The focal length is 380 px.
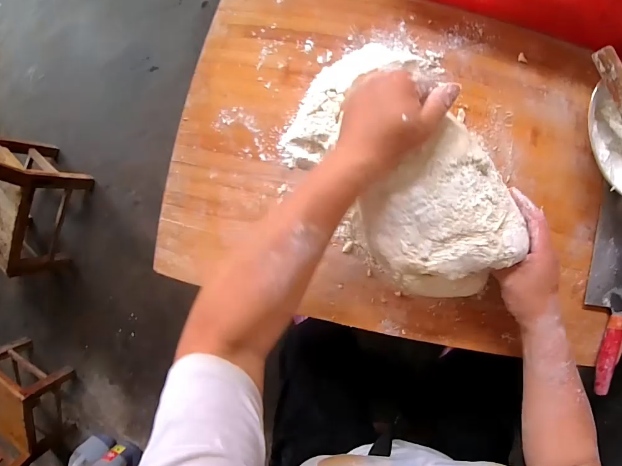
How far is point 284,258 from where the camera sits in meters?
0.298

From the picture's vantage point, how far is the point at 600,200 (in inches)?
15.02

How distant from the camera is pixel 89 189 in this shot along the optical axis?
1.086m

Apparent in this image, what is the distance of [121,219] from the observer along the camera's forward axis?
1.099m

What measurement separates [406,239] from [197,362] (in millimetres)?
218

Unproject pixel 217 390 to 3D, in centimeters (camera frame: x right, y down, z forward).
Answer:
(-7.0, 11.2, 25.1)

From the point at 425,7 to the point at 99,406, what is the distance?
151.5 cm

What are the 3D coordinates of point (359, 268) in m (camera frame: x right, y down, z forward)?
(0.056, 0.042, 0.441)

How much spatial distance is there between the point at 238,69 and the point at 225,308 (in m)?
0.308

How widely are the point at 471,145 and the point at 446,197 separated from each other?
0.221ft

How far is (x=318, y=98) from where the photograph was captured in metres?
0.407

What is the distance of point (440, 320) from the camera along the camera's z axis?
0.426 m

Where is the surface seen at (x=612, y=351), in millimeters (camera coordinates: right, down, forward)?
(396, 162, 370)

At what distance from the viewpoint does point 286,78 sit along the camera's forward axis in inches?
17.24

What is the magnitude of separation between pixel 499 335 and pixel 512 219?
6.78 inches

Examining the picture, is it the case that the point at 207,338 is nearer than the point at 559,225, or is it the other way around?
the point at 207,338

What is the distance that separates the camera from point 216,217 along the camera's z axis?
0.469 meters

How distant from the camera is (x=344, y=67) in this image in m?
0.415

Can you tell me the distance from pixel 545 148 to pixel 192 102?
0.450m
